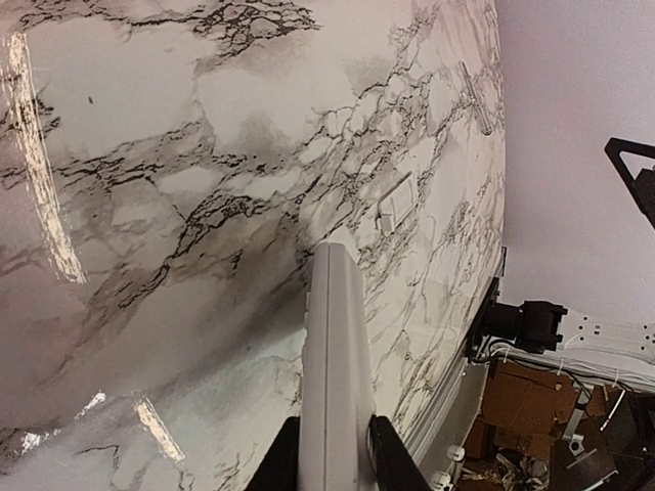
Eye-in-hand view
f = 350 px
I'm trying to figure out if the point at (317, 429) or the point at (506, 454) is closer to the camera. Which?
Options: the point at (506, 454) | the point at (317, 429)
the point at (317, 429)
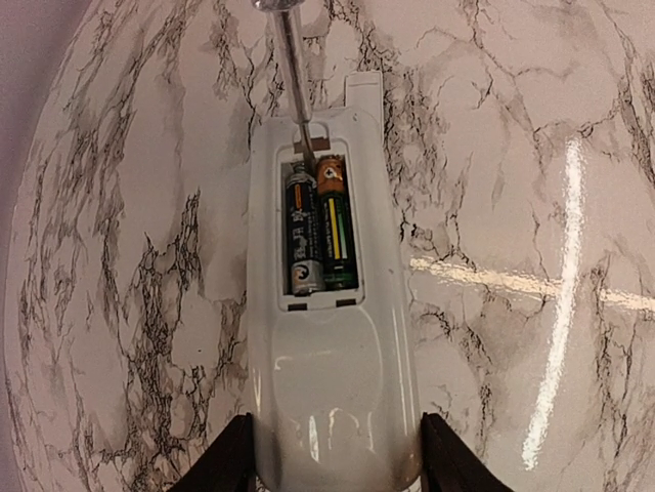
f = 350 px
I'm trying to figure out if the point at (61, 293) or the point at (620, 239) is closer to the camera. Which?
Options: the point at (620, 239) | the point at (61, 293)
the point at (620, 239)
